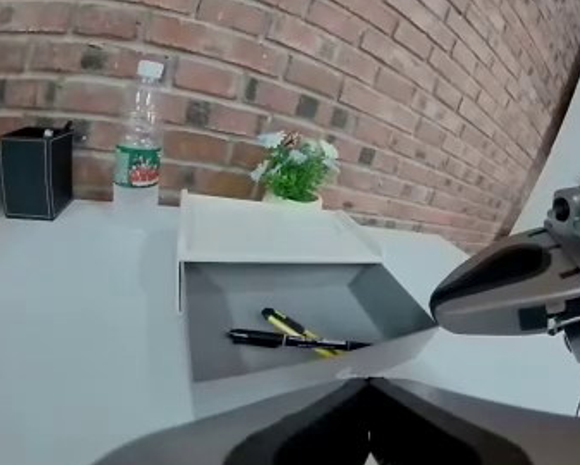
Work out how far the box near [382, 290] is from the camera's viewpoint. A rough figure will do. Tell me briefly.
Close to 307 millimetres.

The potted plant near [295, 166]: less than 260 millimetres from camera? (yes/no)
no

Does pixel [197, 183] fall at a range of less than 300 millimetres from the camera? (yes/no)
no

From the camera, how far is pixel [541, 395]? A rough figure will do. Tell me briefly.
It's roughly 205 millimetres from the lens.

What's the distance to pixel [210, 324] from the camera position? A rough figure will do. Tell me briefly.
About 247 millimetres.

